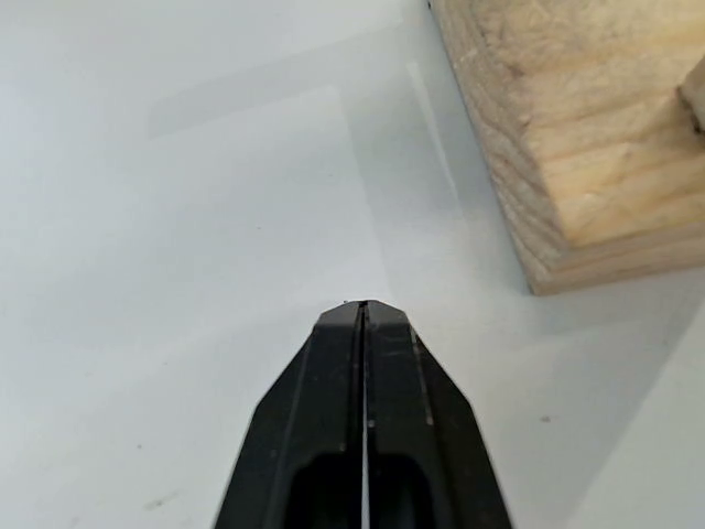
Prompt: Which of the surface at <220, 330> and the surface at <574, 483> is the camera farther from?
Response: The surface at <220, 330>.

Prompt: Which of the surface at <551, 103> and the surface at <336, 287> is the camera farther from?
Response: The surface at <336, 287>.

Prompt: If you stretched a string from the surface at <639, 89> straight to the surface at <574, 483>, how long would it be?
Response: About 97 millimetres.

